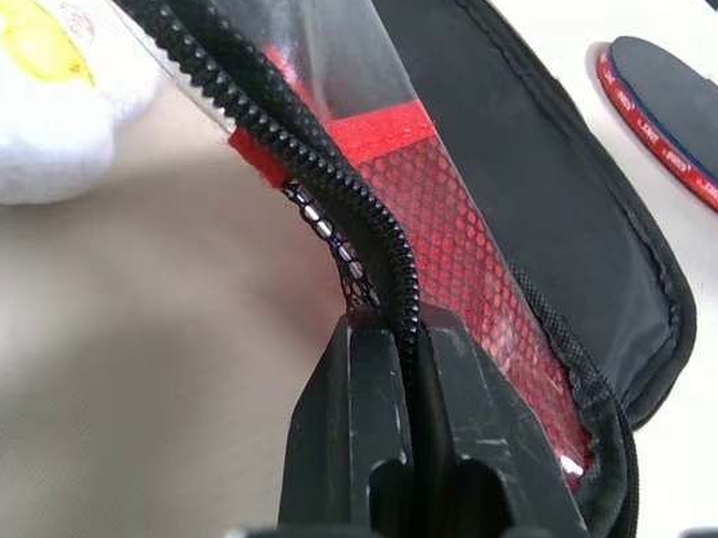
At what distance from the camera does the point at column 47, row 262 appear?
5.4 inches
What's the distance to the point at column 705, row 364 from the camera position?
9.3 inches
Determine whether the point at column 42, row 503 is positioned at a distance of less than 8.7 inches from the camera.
yes
